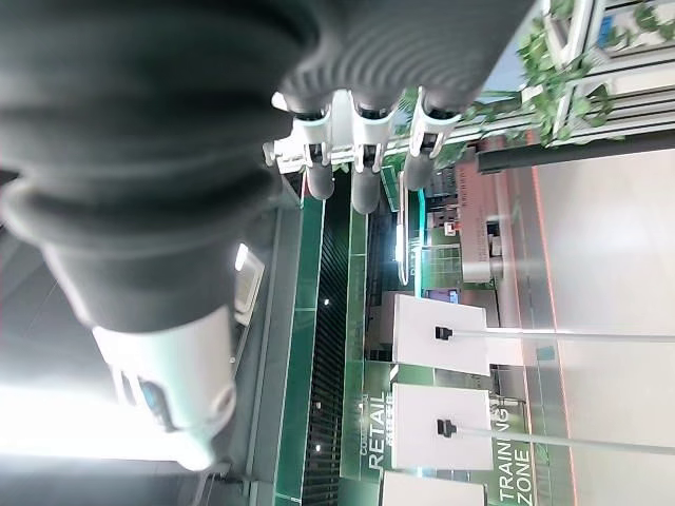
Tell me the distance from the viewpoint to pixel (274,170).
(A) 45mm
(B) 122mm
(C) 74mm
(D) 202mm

C

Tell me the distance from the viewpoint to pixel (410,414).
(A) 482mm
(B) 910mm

B

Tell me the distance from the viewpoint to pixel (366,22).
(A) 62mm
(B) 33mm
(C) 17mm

A

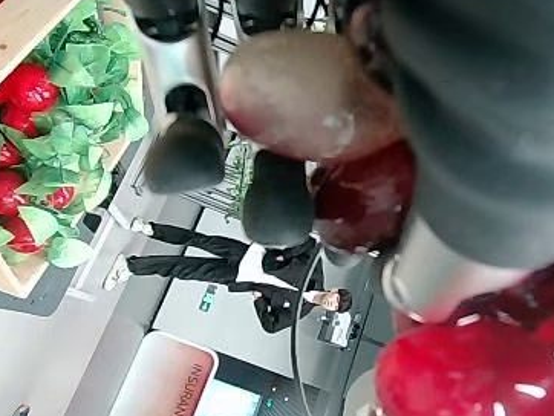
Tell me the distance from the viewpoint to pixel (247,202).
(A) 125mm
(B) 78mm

A

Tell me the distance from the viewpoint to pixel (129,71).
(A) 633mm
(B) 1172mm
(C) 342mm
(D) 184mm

A

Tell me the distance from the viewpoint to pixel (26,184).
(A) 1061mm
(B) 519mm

B

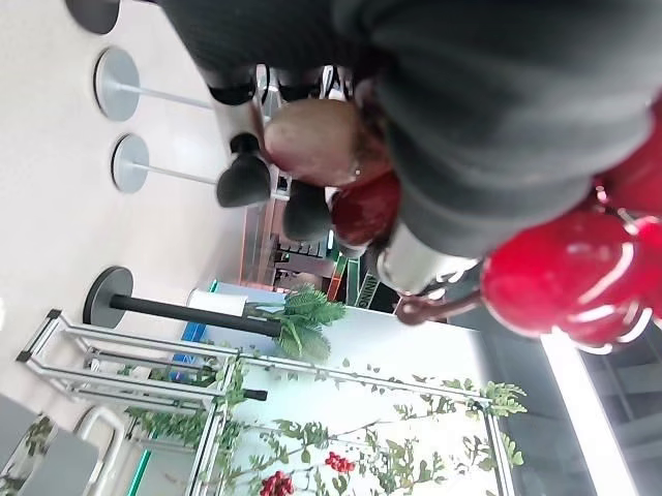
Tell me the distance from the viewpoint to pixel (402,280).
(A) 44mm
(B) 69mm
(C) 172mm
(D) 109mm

D

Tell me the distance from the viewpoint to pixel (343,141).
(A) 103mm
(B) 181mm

A

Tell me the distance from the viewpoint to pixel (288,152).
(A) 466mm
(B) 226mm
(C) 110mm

C

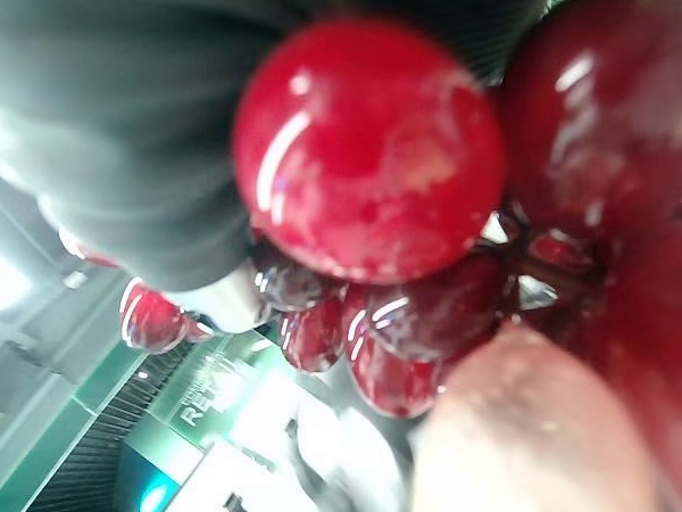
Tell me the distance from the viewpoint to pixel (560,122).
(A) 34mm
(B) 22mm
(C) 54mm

C

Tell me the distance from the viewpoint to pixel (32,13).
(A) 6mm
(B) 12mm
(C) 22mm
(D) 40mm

D

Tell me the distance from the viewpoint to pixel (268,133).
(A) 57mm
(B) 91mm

A

